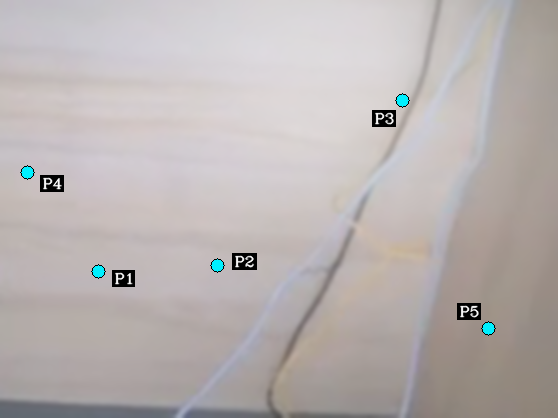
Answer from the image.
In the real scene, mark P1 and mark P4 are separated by sixteen centimetres, point to point.
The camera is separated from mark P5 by eighty-seven centimetres.
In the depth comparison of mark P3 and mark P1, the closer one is mark P3.
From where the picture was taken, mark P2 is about one hundred nine centimetres away.
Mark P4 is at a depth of one hundred one centimetres.
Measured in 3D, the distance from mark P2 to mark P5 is thirty-five centimetres.
